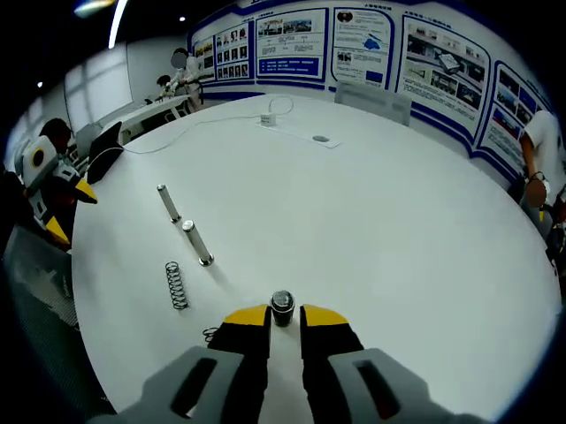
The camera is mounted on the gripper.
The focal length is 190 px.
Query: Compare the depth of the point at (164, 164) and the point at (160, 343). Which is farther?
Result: The point at (164, 164)
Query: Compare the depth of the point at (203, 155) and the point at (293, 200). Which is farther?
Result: The point at (203, 155)
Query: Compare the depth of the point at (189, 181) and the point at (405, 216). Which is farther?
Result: The point at (189, 181)
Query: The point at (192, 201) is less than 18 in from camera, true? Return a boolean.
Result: True
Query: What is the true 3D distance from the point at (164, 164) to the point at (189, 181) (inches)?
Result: 5.2 in
